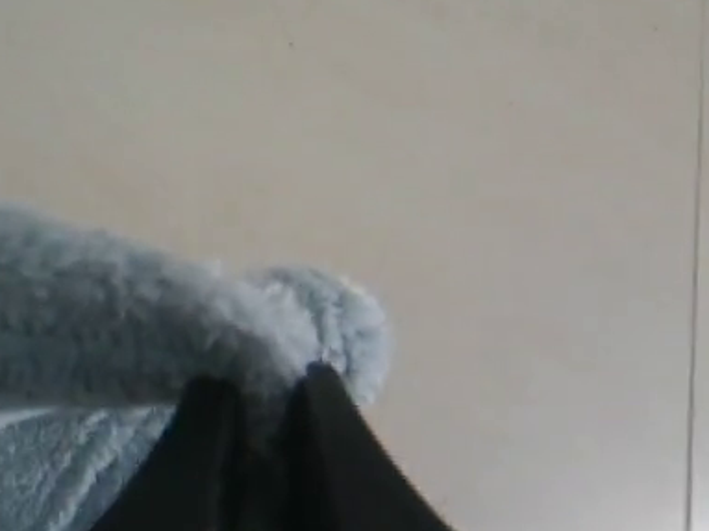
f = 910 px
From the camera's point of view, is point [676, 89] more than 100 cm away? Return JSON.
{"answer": false}
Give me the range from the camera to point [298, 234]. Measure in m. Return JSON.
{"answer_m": 0.337}
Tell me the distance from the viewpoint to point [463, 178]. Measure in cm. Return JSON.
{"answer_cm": 39.5}
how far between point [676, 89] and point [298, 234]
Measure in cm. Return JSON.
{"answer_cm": 26.4}
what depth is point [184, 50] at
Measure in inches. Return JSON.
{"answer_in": 12.6}
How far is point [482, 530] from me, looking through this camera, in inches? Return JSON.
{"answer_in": 14.6}
